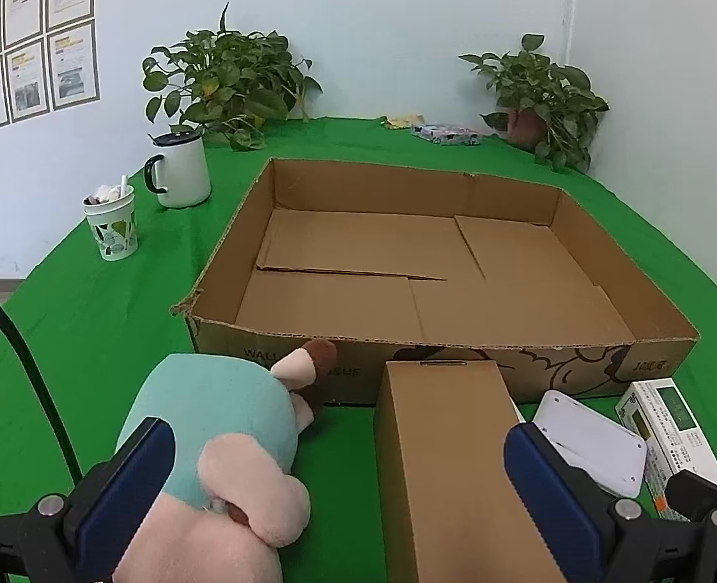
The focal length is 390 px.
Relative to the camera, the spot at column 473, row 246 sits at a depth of 49.4 cm.
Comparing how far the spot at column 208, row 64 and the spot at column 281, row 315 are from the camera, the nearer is the spot at column 281, row 315.
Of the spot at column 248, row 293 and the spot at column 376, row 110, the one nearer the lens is the spot at column 248, row 293.
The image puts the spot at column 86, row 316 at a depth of 33.6 cm.
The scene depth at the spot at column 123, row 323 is 33.2 cm.
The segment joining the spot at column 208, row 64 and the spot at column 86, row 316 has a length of 83.4 cm.
